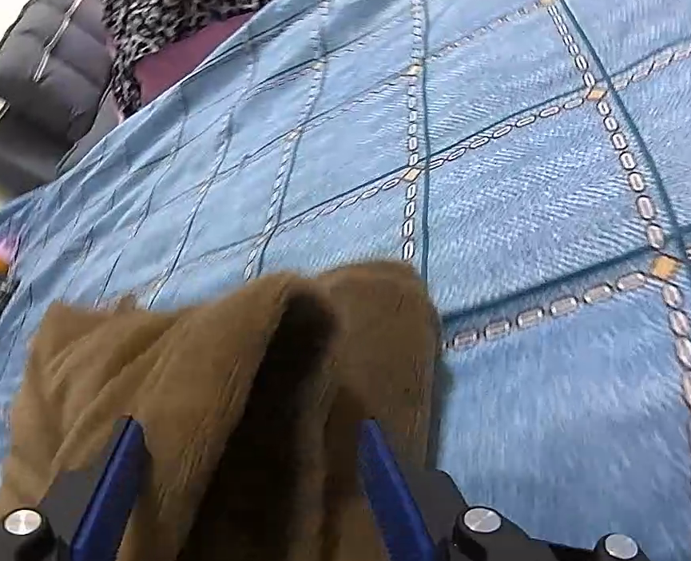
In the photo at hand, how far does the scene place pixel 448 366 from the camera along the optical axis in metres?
0.215

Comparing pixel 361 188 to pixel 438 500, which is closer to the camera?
pixel 438 500

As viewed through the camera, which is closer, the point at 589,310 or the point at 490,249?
the point at 589,310

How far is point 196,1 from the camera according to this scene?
3.060 feet

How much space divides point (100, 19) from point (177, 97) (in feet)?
4.464

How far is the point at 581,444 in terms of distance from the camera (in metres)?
0.150

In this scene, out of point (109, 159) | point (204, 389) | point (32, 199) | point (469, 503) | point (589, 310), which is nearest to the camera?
point (204, 389)

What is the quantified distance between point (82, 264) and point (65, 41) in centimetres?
126.4

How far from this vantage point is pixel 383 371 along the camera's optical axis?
0.605 ft

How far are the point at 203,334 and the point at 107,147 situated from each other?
78.3 centimetres

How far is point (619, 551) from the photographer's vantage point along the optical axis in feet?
0.221

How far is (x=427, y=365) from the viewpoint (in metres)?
0.191

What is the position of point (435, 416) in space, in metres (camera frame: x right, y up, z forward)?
(0.040, -0.056, 0.200)

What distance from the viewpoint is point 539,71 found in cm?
28.3

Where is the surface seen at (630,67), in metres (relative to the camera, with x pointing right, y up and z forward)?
(0.175, 0.124, 0.235)

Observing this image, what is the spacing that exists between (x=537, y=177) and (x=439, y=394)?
0.125 meters

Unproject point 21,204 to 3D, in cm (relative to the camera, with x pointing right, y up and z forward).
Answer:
(-75.3, 19.1, 96.7)

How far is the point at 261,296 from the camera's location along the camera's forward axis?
0.163 metres

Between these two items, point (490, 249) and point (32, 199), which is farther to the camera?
point (32, 199)

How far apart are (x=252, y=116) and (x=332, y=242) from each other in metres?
0.287

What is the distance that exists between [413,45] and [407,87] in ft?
0.216

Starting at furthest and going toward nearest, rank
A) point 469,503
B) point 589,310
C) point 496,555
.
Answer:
point 589,310 > point 469,503 > point 496,555

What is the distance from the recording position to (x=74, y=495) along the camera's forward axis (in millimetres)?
78
